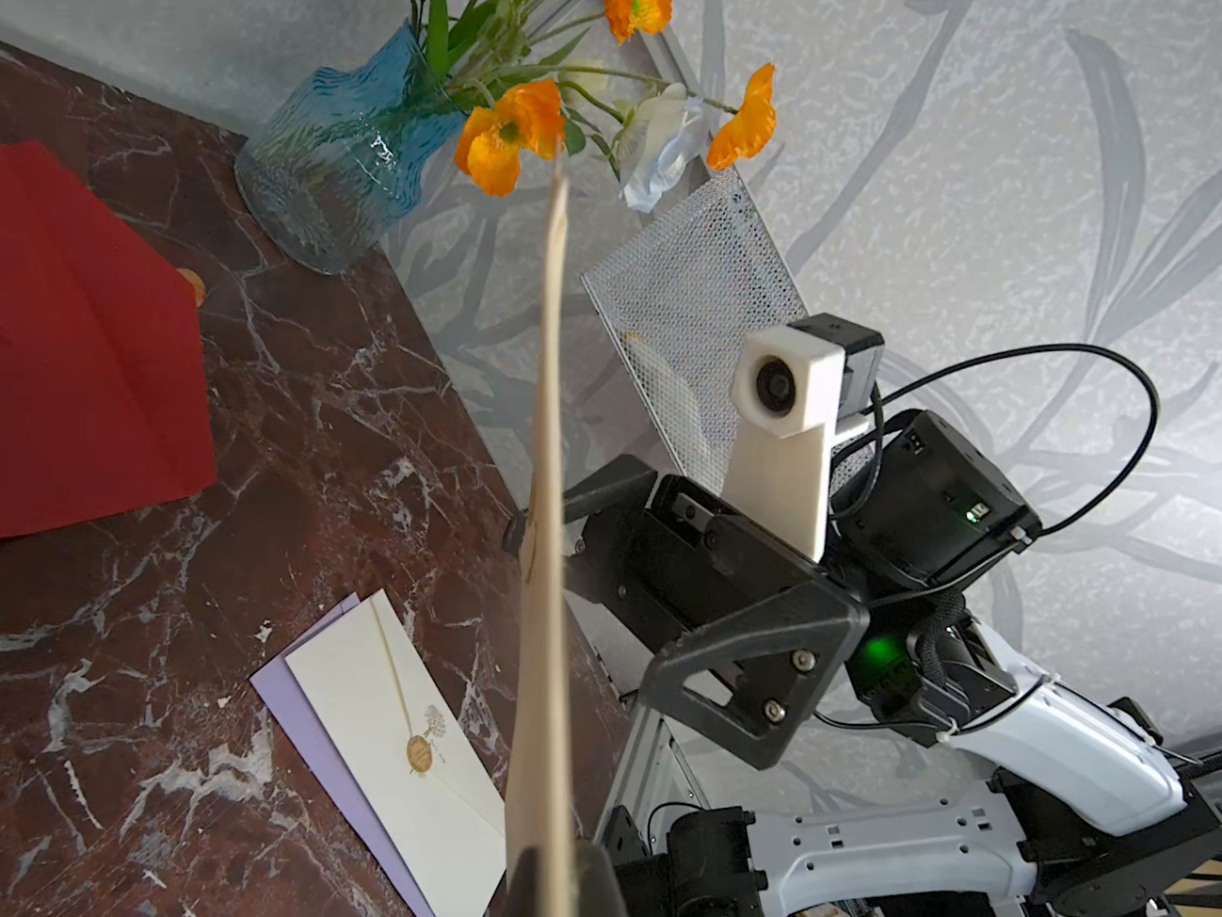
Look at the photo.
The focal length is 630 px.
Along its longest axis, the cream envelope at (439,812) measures 9 inches.
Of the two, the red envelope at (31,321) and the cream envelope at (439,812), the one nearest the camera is the red envelope.
